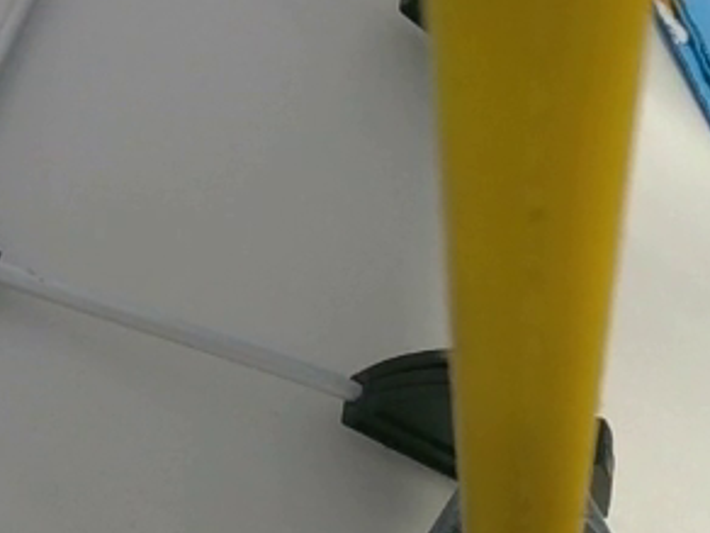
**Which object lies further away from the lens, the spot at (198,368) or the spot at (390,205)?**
That's the spot at (390,205).

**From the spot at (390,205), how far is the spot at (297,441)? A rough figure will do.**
It comes to 86 millimeters.

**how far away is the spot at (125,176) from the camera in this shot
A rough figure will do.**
262 millimeters or so.

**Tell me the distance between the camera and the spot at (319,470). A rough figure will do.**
Looks like 246 millimeters.

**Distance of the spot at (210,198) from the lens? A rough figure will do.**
Its depth is about 272 millimeters.

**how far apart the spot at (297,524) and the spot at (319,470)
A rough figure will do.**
They're about 15 millimeters apart.

